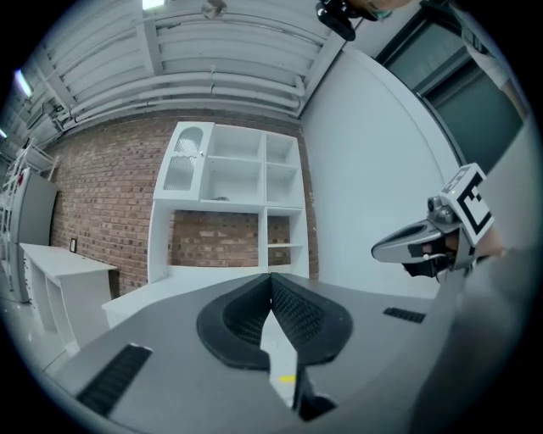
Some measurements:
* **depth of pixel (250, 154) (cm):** 115.3
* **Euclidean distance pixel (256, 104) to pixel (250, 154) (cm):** 72.7
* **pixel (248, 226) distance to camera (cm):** 107.6
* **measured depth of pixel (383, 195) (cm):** 65.1
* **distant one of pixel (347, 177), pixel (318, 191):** pixel (318, 191)
